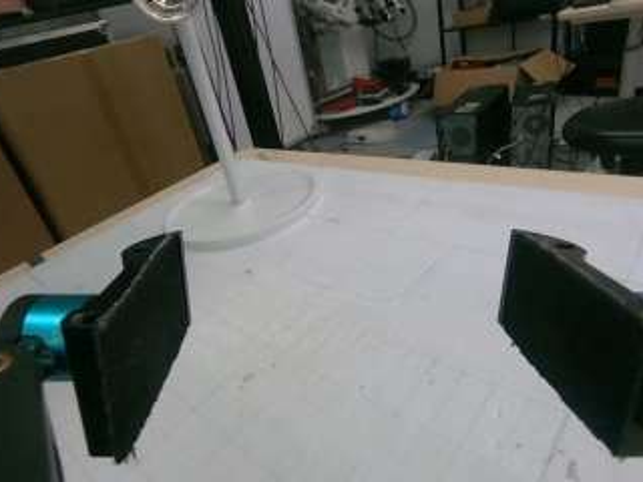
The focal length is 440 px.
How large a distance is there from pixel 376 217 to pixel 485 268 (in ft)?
0.47

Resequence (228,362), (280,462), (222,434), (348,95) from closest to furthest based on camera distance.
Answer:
(280,462)
(222,434)
(228,362)
(348,95)

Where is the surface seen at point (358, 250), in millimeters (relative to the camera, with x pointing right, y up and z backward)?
(36, -9, -433)

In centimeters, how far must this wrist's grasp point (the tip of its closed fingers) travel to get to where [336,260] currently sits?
31.4

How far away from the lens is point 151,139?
1982 millimetres

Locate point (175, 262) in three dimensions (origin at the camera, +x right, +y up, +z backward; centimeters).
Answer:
(-3.3, -0.5, -9.6)

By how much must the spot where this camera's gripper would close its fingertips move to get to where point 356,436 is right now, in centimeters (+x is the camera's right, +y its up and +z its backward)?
(1.7, -10.8, -14.3)

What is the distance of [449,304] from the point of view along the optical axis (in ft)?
1.11

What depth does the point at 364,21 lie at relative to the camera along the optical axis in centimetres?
307.3

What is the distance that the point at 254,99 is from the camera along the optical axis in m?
1.56

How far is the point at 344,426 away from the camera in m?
0.26

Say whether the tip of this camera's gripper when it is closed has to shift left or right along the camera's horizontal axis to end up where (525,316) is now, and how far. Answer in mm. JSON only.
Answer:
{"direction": "right", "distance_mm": 40}

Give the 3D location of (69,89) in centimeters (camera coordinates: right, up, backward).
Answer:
(-100.4, 60.4, -167.9)

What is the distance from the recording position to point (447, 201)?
482 mm

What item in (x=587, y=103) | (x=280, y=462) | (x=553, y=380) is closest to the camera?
(x=553, y=380)

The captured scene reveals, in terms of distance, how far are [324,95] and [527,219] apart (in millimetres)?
2982

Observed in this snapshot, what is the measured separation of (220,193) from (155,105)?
5.241ft

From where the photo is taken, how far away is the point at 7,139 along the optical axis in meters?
1.58

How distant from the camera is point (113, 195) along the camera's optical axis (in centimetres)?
186.9

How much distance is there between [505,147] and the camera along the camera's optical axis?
69.71 inches

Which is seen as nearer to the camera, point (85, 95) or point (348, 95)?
point (85, 95)

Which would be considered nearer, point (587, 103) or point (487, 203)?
point (487, 203)

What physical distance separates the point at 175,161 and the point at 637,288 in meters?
2.06

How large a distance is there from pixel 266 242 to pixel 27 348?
0.42m

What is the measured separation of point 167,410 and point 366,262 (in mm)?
211

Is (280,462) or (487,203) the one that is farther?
(487,203)

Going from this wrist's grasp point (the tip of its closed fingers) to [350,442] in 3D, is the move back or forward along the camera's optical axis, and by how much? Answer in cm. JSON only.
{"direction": "forward", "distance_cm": 14.0}
